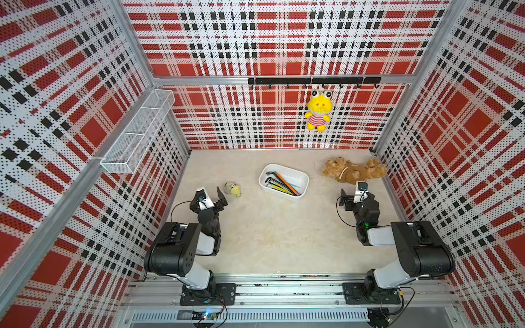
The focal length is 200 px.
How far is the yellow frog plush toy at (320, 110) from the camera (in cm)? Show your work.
Endpoints: (308, 109), (331, 111)
Real size ≈ 11.2 cm
Size in pixels = √((331 − 308)² + (111 − 109)²) = 23 px
Distance = focal length × real size ÷ size in pixels = 200 × 11.2 ÷ 23 = 97.4 cm
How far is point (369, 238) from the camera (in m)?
0.682
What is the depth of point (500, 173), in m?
0.591
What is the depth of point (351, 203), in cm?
84.2
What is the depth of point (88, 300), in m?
0.611
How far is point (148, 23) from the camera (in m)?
0.763
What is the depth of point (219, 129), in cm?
118.6
